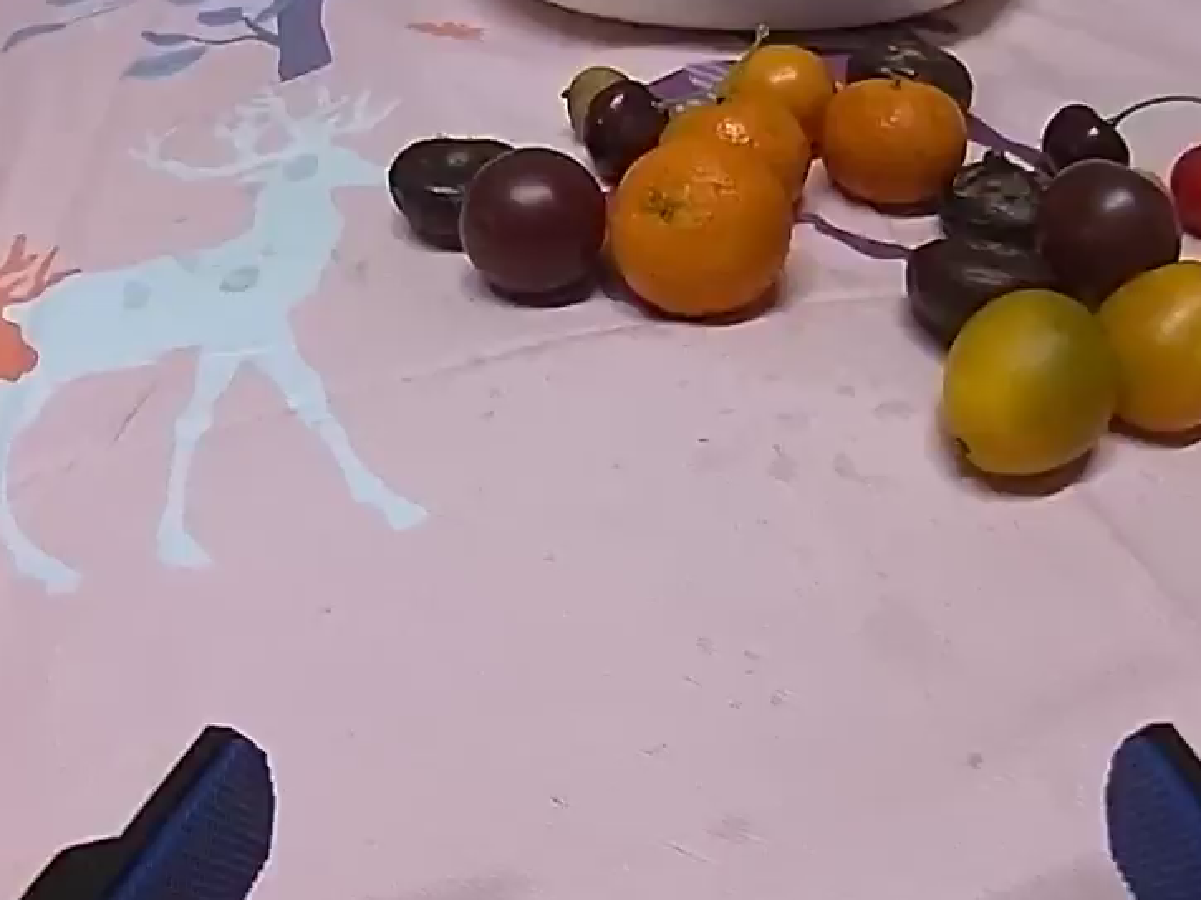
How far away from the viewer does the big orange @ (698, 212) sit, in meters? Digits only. 0.237
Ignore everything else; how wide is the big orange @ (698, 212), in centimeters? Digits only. 4.4
